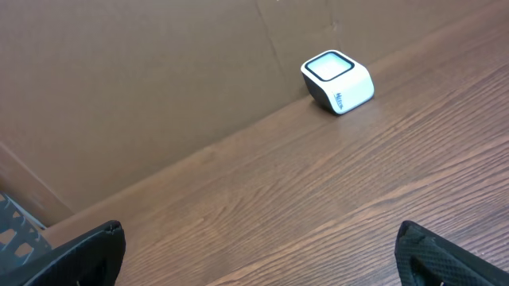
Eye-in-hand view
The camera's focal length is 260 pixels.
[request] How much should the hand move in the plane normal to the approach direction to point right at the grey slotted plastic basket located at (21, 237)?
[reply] 25.8 cm to the left; 14.6 cm down
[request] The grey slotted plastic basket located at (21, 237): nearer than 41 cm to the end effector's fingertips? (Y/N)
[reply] Y
